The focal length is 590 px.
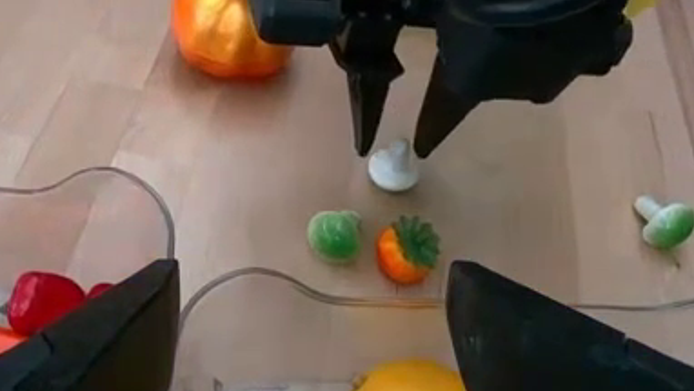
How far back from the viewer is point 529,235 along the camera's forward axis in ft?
1.19

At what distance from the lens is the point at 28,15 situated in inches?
14.39

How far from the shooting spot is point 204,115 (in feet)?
1.17

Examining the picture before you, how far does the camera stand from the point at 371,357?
302mm

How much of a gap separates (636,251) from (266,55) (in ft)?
0.82

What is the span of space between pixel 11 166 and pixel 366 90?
20.1 centimetres

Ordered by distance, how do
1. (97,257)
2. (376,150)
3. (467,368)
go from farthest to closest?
(376,150) → (97,257) → (467,368)

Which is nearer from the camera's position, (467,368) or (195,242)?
(467,368)

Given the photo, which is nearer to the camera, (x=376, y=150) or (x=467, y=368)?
(x=467, y=368)

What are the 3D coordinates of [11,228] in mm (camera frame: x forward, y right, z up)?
(290, -177, -18)

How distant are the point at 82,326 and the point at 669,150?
43.6 cm

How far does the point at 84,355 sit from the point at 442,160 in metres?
0.33

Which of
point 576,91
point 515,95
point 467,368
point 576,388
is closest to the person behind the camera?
point 576,388

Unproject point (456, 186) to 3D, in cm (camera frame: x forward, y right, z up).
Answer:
(37.1, 6.5, 0.6)

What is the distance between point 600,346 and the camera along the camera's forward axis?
0.250 ft

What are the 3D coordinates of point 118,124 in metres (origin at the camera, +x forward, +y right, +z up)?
(0.338, -0.137, 0.043)

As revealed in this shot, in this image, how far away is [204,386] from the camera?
0.900ft

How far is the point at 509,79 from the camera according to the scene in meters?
0.23

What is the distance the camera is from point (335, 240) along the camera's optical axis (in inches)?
12.41

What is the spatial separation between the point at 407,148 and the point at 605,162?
0.465ft

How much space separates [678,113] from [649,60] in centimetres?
5.1

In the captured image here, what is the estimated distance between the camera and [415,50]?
1.397 feet

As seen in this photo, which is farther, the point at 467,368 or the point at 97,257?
the point at 97,257
